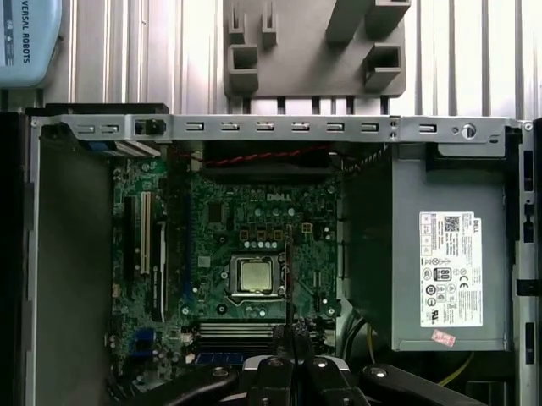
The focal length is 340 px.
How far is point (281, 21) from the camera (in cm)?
37.9
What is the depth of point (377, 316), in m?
0.255
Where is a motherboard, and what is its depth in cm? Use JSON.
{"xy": [201, 266], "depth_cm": 36.5}
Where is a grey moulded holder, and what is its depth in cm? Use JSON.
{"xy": [301, 48], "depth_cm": 37.8}
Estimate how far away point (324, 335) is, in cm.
35.8
